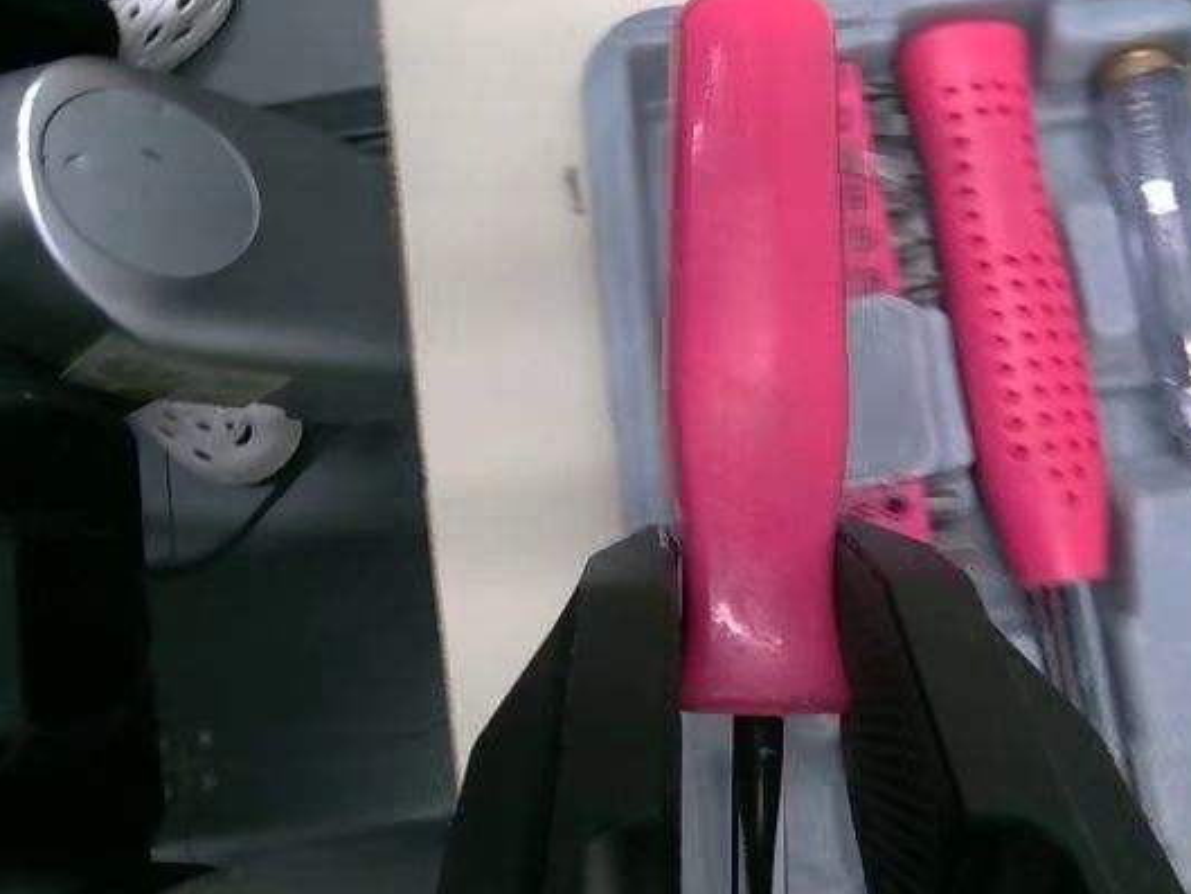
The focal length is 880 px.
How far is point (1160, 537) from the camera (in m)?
0.140
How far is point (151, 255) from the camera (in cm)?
23.2
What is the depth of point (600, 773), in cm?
5.9
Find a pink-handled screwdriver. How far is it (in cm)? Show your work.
Position in the image: (757, 325)
Edges: (677, 489), (841, 488)
Size in pixels = sqrt((841 - 677)^2 + (489 - 488)^2) = 164 px
Actual size: about 1.7 cm
Distance = focal length * actual size / size in pixels = 880 * 1.7 / 164 = 9.1 cm
